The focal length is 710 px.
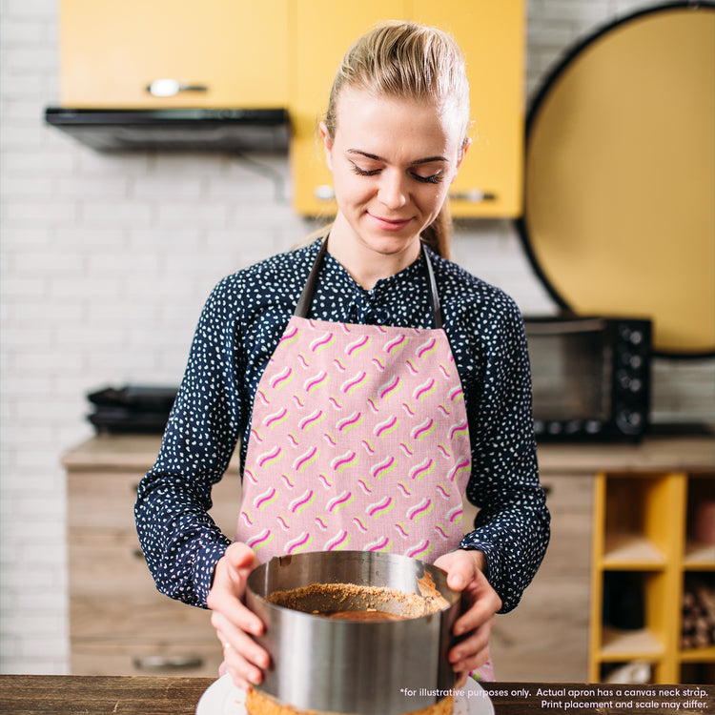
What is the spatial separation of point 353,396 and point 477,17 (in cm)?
156

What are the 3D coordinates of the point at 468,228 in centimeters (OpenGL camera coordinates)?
(39, 46, -249)

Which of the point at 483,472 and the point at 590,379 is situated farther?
the point at 590,379

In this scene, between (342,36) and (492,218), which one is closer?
(342,36)

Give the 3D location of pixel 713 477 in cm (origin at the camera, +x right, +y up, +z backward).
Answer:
(107, -36, -212)

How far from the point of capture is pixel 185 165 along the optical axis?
2.44 m

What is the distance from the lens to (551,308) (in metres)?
2.53

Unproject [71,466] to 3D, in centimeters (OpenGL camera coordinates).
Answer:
(-80, -30, -197)

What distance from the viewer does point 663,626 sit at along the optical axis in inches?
83.7

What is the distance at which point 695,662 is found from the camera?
7.39 ft

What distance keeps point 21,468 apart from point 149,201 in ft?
3.41

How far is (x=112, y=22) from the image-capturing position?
6.75 ft

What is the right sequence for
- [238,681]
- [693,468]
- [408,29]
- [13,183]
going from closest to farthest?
1. [238,681]
2. [408,29]
3. [693,468]
4. [13,183]

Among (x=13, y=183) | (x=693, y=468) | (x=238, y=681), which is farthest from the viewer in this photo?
(x=13, y=183)

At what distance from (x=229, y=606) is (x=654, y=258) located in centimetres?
227

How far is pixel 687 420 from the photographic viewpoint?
8.36ft

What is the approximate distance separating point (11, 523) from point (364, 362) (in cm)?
198

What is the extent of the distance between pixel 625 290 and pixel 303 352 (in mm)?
1796

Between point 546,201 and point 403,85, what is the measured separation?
5.48 ft

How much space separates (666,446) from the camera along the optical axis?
2158 mm

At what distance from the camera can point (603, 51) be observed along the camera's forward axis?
2438 mm

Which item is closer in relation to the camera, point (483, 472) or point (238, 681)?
point (238, 681)

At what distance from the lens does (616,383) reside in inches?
83.4
